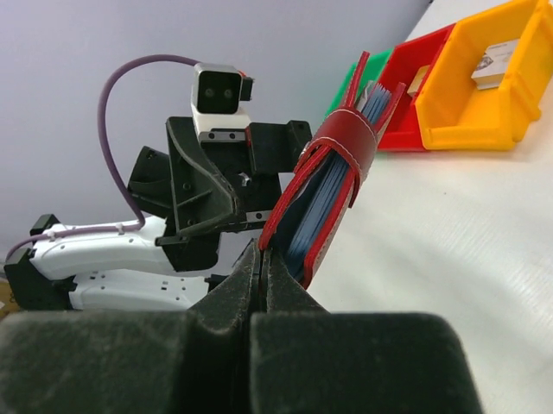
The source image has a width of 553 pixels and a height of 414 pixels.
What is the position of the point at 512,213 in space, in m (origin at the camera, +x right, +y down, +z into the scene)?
(0.254, 0.005, 0.364)

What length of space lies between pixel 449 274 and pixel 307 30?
579mm

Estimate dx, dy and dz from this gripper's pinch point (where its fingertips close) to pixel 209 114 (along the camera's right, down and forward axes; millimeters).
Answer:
(-60, -110, 176)

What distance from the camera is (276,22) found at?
0.696 m

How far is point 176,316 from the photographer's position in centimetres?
3.5

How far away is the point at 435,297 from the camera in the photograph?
388 millimetres

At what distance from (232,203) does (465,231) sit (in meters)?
0.312

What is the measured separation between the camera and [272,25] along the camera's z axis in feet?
2.280

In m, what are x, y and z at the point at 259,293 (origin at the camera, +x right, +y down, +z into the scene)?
(-0.005, 0.024, 0.096)

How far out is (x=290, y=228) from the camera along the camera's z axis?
0.129 meters

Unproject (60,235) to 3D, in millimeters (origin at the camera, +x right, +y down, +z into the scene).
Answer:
(-287, 34, 441)

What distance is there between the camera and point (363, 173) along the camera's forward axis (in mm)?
132

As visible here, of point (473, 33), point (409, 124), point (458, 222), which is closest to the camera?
point (458, 222)

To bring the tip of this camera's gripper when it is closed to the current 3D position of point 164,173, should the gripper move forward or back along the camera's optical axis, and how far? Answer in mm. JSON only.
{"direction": "forward", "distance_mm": 204}

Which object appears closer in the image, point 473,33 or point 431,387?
point 431,387

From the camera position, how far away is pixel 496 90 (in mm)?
457

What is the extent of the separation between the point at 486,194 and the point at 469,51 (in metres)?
0.219

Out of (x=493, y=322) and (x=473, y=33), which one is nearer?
(x=493, y=322)

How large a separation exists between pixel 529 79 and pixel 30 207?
2.810 feet

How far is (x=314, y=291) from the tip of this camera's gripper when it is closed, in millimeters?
442

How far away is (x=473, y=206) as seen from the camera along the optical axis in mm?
406

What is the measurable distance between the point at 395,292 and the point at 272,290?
0.385 m

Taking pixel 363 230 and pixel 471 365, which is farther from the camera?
pixel 363 230

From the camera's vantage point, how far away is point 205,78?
0.302 m

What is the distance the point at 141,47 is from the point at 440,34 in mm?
525

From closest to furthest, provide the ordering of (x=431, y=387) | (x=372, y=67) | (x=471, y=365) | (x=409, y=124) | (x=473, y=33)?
(x=431, y=387)
(x=471, y=365)
(x=473, y=33)
(x=409, y=124)
(x=372, y=67)

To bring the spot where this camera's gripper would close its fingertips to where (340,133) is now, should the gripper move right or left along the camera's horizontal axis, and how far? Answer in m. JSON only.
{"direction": "right", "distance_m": 0.030}
